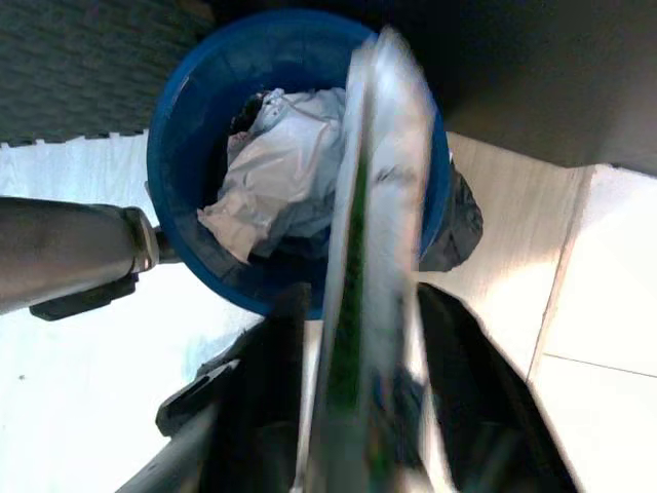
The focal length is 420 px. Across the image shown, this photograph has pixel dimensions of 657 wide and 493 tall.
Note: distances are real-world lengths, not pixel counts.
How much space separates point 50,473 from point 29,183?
0.472 metres

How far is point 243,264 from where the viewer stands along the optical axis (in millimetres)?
462

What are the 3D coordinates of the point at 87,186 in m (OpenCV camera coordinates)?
(-0.367, -0.084, 0.630)

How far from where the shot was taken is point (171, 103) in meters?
0.376

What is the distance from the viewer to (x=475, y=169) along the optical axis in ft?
2.025

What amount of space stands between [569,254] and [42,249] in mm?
684

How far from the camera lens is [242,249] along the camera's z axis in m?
0.467

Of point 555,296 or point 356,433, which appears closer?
point 356,433

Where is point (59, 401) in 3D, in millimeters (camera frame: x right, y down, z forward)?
(-434, 256, 666)

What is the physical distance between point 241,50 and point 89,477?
2.317ft

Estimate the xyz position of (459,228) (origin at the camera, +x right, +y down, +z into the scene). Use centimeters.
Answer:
(17.9, -1.8, 57.2)

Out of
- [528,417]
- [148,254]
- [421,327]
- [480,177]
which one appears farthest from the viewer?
[480,177]

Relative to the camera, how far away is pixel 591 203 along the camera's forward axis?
0.646 meters

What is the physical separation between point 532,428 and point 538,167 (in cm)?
65.2

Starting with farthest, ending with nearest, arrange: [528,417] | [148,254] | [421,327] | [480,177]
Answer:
[480,177] → [148,254] → [421,327] → [528,417]

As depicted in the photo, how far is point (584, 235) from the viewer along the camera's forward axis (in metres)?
0.651

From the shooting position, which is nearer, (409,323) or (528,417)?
(528,417)

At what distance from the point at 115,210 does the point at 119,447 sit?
1.683ft

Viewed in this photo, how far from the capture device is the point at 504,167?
2.052 feet

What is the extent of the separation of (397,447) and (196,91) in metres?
0.391

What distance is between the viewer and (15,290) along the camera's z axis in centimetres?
24.9

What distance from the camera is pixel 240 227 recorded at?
464 mm
